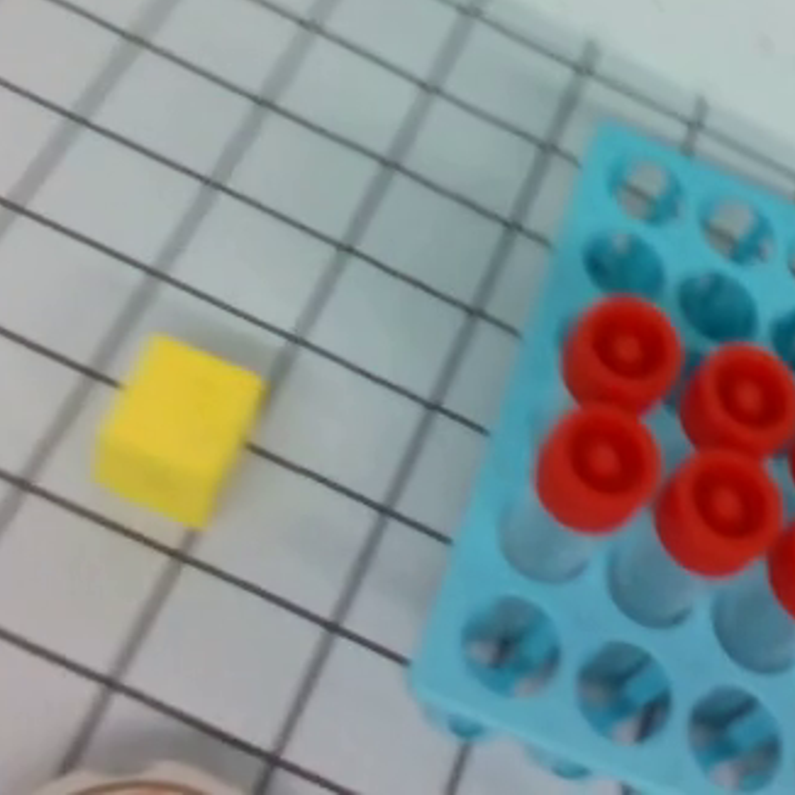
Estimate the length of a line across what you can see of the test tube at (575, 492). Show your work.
Physical span ≈ 2.5 cm
Edge pixels: (536, 472), (627, 519)
Span in the image = √((627 − 536)² + (519 − 472)²) = 102 px
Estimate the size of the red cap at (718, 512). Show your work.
Physical span ≈ 3.1 cm
Edge pixels: (674, 557), (762, 469)
Span in the image = √((762 − 674)² + (557 − 469)²) = 124 px
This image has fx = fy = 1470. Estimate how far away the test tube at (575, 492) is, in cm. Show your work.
Distance = focal length × physical span ÷ span in the image = 1470 × 2.5 ÷ 102 = 36.0 cm
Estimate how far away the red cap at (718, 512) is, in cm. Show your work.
Distance = focal length × physical span ÷ span in the image = 1470 × 3.1 ÷ 124 = 36.8 cm
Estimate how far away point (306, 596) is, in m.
0.428
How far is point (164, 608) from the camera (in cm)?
41.4
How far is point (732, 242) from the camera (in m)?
0.515
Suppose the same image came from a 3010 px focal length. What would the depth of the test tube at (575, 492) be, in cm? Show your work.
Distance = focal length × physical span ÷ span in the image = 3010 × 2.5 ÷ 102 = 73.8 cm
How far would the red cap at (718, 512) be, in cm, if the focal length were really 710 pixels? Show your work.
Distance = focal length × physical span ÷ span in the image = 710 × 3.1 ÷ 124 = 17.8 cm
